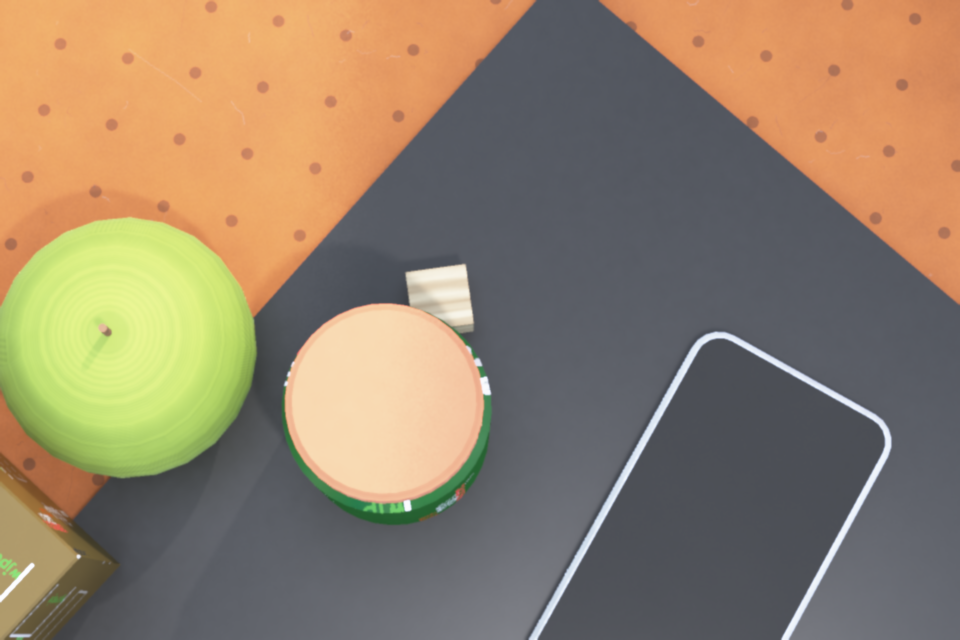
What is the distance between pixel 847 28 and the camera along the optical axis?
0.772 m

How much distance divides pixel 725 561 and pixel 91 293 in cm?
21.5

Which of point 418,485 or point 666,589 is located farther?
point 666,589

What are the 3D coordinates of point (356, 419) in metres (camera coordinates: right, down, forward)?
(-0.034, 0.028, 0.652)

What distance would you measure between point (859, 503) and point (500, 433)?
11.6 cm

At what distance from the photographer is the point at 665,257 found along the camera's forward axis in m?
0.759

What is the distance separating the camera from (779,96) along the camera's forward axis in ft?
2.522

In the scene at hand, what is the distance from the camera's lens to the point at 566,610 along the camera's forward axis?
2.412ft

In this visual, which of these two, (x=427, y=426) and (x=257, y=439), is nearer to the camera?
(x=427, y=426)

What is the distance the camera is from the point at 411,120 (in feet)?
2.517

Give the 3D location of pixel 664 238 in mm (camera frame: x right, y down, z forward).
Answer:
(60, -26, 759)

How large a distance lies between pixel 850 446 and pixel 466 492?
0.123 meters

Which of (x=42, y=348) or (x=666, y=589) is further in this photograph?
(x=666, y=589)

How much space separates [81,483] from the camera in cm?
75.1

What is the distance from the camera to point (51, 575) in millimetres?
666

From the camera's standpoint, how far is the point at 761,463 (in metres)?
0.742

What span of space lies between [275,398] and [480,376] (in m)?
0.104

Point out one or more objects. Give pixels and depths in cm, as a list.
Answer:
- cube [442, 295]: 73.7 cm
